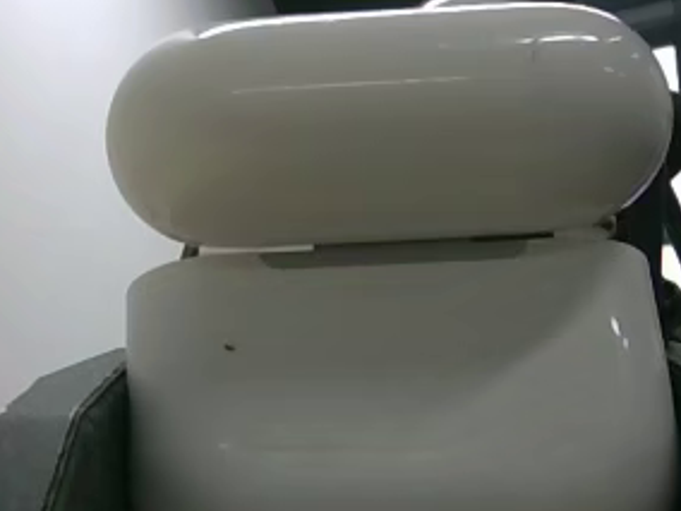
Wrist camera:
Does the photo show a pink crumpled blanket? No
What's the depth of the surface at 406,229 in this frame, in inches? 3.6 inches
Could you estimate how far the white case seen at 394,421 is from the camera, in inches? 3.5 inches
What distance is the surface at 310,296 from the camera at, in inches? 3.6 inches
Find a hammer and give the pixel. Can't see any hammer
